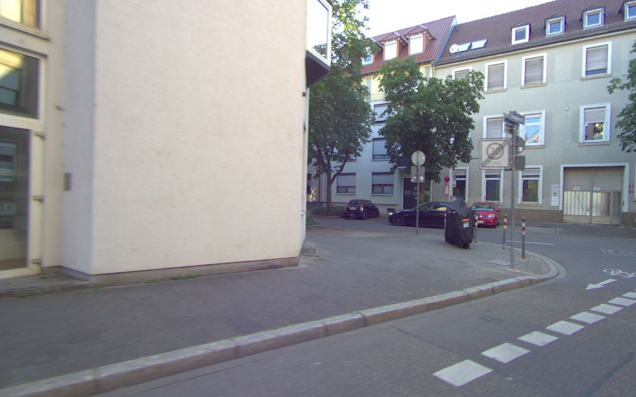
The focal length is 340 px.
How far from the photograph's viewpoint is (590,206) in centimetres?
2221

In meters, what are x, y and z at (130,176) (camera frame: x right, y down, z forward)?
(-2.83, -0.31, 5.17)

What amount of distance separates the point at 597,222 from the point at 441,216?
15.6m

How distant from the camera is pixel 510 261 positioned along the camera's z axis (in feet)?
26.5

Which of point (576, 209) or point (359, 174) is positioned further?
point (359, 174)

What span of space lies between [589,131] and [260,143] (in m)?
27.8

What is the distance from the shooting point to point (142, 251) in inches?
206

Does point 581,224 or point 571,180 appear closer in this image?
point 581,224

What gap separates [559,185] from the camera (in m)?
22.8

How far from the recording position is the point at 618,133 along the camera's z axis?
56.3ft

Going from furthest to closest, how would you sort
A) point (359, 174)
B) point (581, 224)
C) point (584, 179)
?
1. point (359, 174)
2. point (584, 179)
3. point (581, 224)

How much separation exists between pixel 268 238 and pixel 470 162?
77.1 feet

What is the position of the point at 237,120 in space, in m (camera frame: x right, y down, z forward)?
(-1.42, -1.32, 6.02)

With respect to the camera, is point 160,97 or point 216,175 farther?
point 216,175

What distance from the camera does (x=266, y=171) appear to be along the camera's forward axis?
6359mm

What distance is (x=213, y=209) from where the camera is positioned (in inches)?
230

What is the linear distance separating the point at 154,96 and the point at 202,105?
0.72m

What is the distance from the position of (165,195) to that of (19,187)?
228 centimetres

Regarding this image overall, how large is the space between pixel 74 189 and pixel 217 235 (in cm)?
216

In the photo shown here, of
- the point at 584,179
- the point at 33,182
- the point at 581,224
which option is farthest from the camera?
the point at 584,179

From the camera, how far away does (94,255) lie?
4.91m

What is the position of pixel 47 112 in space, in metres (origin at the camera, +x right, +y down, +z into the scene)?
(-4.21, -1.29, 5.36)

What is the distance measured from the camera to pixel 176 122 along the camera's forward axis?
5.47 meters
